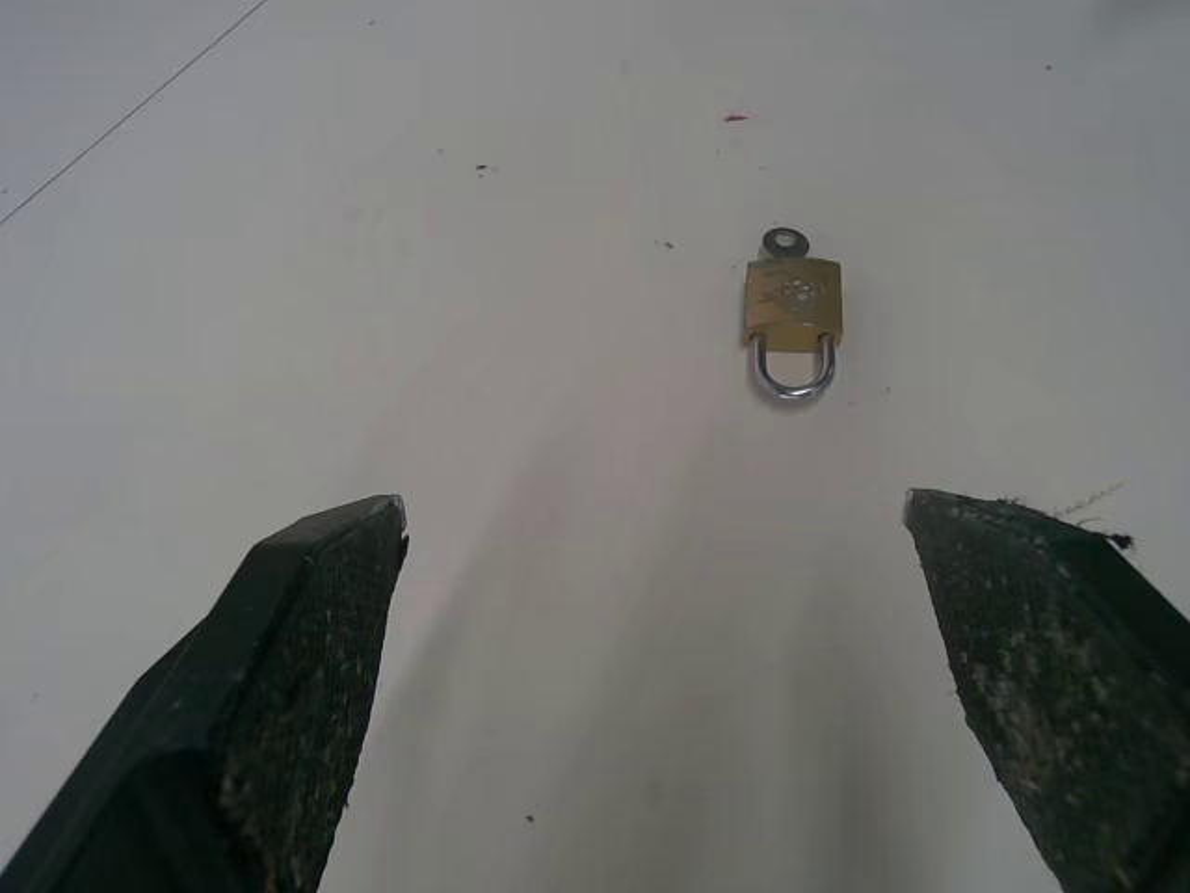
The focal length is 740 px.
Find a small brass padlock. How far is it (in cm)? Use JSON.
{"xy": [791, 289], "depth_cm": 17.8}
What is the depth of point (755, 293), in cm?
18.0
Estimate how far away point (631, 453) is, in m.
0.168
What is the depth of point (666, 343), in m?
0.182
